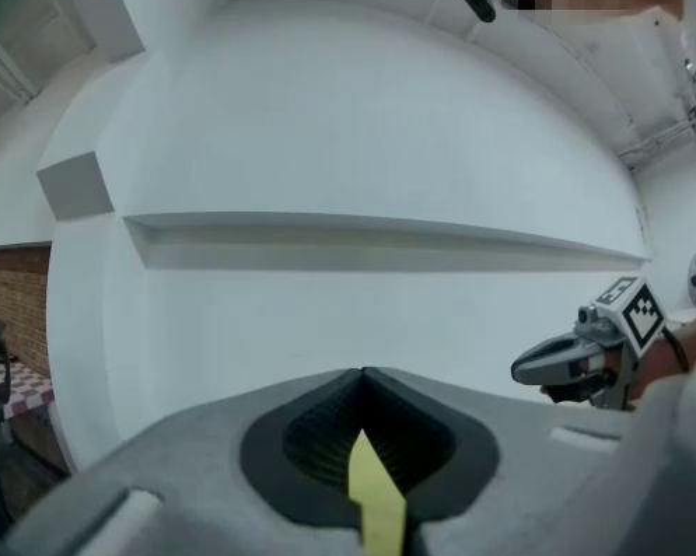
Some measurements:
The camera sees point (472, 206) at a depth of 686 millimetres.
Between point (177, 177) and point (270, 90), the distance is 470 millimetres.
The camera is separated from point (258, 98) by 608 millimetres.
